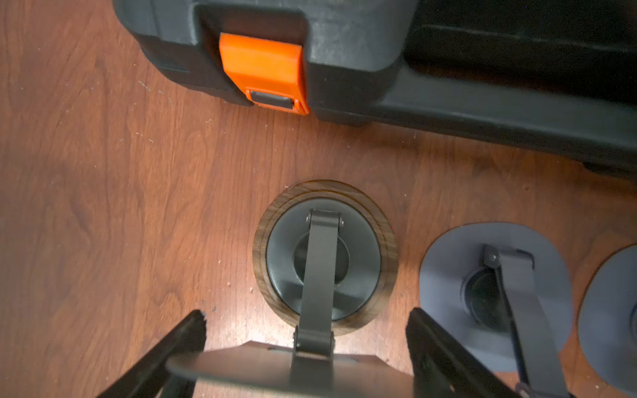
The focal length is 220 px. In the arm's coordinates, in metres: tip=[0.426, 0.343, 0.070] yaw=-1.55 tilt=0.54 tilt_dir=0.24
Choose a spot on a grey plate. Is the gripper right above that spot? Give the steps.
Grey plate: at (452, 257)
Going straight down, the gripper lands at: (310, 317)
Error right in the image ≈ 0.083 m
Error up in the image ≈ 0.017 m
Image right, in the arm's axes = (cos(yaw), sin(yaw)) = (cos(-1.55), sin(-1.55)) = (0.021, -1.000)
Image up, in the arm's axes = (-sin(yaw), cos(yaw)) = (1.000, 0.021)
Move = error right × image right + error up × image up = 0.083 × (0.021, -1.000) + 0.017 × (1.000, 0.021) = (0.019, -0.083) m
Target = tip + move = (0.426, 0.343) + (0.019, -0.083) = (0.445, 0.260) m
Length of the move = √(0.019² + (-0.083)²) = 0.085 m
Lined up (within 0.02 m)? 0.085 ≥ 0.02, so no
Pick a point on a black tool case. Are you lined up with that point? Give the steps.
Black tool case: at (514, 92)
Going straight down, the gripper lands at: (310, 317)
Error right in the image ≈ 0.083 m
Error up in the image ≈ 0.089 m
Image right, in the arm's axes = (cos(yaw), sin(yaw)) = (cos(-1.55), sin(-1.55)) = (0.021, -1.000)
Image up, in the arm's axes = (-sin(yaw), cos(yaw)) = (1.000, 0.021)
Move = error right × image right + error up × image up = 0.083 × (0.021, -1.000) + 0.089 × (1.000, 0.021) = (0.091, -0.081) m
Target = tip + move = (0.426, 0.343) + (0.091, -0.081) = (0.517, 0.262) m
Length of the move = √(0.091² + (-0.081)²) = 0.122 m
Lined up (within 0.02 m)? 0.122 ≥ 0.02, so no
